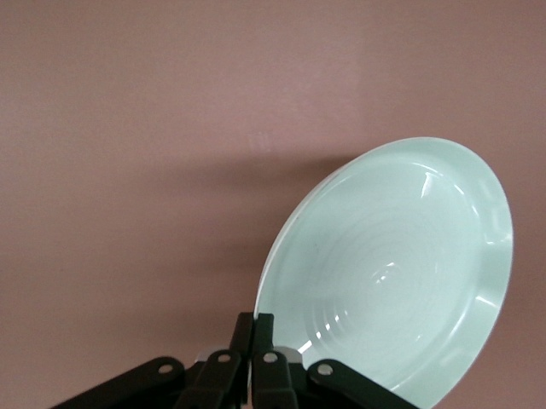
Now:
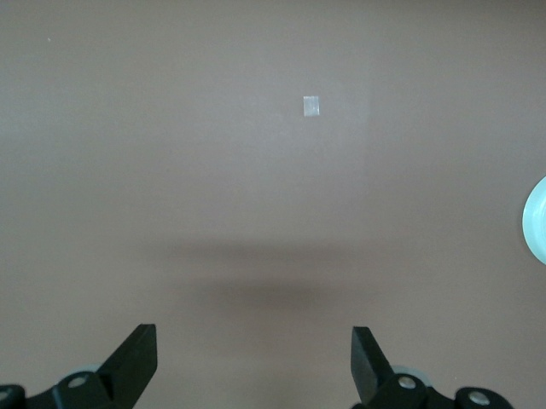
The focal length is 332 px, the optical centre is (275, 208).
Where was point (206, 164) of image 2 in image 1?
[115, 257]
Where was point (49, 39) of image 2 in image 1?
out of view
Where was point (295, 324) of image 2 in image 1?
out of view
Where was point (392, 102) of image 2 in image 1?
[408, 125]
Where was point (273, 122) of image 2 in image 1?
[208, 182]
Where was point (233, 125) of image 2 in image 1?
[144, 195]
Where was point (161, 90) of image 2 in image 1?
[19, 152]
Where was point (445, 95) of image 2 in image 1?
[504, 100]
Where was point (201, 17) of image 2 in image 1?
[51, 14]
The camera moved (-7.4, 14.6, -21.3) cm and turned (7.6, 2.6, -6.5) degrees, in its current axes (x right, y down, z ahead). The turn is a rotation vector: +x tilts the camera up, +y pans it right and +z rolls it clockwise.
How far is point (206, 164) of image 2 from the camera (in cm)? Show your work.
Same point in image 1: (115, 257)
Lens distortion: small
With the camera's turn undone = (115, 257) rotated by (-7.6, -2.6, 6.5) degrees = (84, 284)
Disparity in x = 84 - 206 = -122 px
Pixels from centre = 84 - 275 = -191 px
Depth = (focal length * move right - pixels from centre * move ahead) / disparity = (332 * (-7.4) - (-191) * (-21.3)) / (-122) = (-2456.8 - 4068.3) / (-122) = -6525.1 / (-122) = 53.5 cm
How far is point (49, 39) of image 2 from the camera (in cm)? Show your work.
Same point in image 1: out of view, so can't triangulate
Depth by eye ~ 51.5 cm
